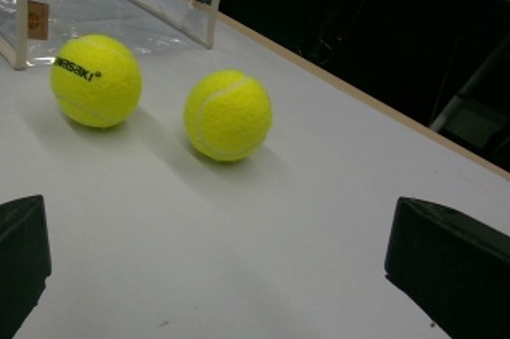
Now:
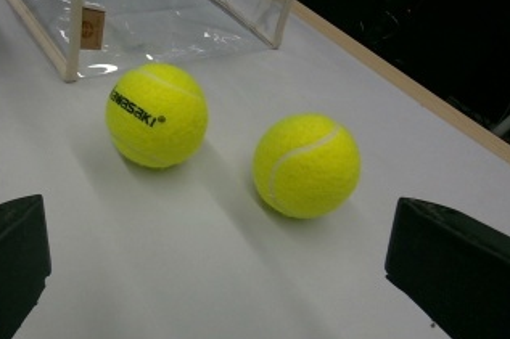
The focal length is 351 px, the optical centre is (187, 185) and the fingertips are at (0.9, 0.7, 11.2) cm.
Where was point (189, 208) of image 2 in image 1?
[130, 158]
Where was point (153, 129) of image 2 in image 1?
[91, 83]
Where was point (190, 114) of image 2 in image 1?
[123, 71]
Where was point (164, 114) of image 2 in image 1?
[100, 70]
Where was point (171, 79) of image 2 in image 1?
[105, 43]
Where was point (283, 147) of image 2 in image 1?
[204, 93]
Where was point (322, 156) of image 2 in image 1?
[235, 96]
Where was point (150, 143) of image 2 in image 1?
[90, 97]
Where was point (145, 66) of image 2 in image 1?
[84, 36]
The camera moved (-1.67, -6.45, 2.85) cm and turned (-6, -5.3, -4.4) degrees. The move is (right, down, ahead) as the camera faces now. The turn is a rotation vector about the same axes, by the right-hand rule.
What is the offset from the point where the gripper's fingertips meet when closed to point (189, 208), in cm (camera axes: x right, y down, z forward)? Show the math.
Match in image 1: (130, 158)
Lens distortion: small
Corrected for the turn = (130, 158) rotated by (6, 5.3, 4.4) degrees = (166, 118)
Shift in y = 118 − 208 = -90 px
Pixels from centre = 118 − 185 = -67 px
Depth = (focal length × move down − pixels from centre × move ahead) / shift = (351 × (-6.45) − (-67) × 2.85) / (-90) = (-2263.95 − (-190.95)) / (-90) = -2073 / (-90) = 23.0 cm
Right of the camera = (x − centre x) × depth / focal length = (189 − 187) × 23.0 / 351 = 0.1 cm
Down from the camera = (y − centre y) × depth / focal length = (208 − 185) × 23.0 / 351 = 1.5 cm
Offset = (right, down, depth) − fingertips = (0.1, 1.5, 23.0) − (0.9, 0.7, 11.2) = (-0.8, 0.8, 11.8) cm
Between the fingers? no
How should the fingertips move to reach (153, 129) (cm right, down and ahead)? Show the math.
Match in image 1: (91, 83)
Lens distortion: small
Corrected for the turn = (91, 83) rotated by (6, 5.3, 4.4) degrees = (132, 38)
Shift in y = 38 − 129 = -91 px
Pixels from centre = 38 − 185 = -147 px
Depth = (focal length × move down − pixels from centre × move ahead) / shift = (351 × (-6.45) − (-147) × 2.85) / (-91) = (-2263.95 − (-418.95)) / (-91) = -1845 / (-91) = 20.3 cm
Right of the camera = (x − centre x) × depth / focal length = (153 − 187) × 20.3 / 351 = -2.0 cm
Down from the camera = (y − centre y) × depth / focal length = (129 − 185) × 20.3 / 351 = -3.2 cm
Offset = (right, down, depth) − fingertips = (-2.0, -3.2, 20.3) − (0.9, 0.7, 11.2) = (-2.9, -3.9, 9.1) cm
Between the fingers? no
